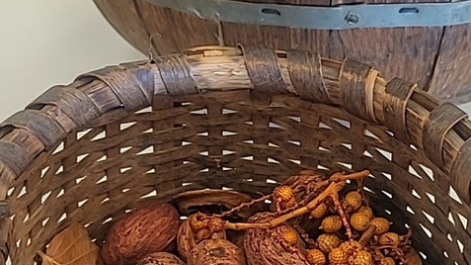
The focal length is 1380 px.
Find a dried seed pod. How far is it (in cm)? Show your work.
Position in the image: (139, 235)
Edges: (104, 260), (177, 210)
Size in pixels = √((177 − 104)² + (260 − 210)²) = 88 px
Physical size ≈ 4.3 cm
Depth = focal length × physical size ÷ size in pixels = 1380 × 4.3 ÷ 88 = 67.4 cm
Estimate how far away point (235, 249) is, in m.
0.650
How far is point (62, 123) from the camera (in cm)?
60.4
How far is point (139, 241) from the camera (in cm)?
66.5
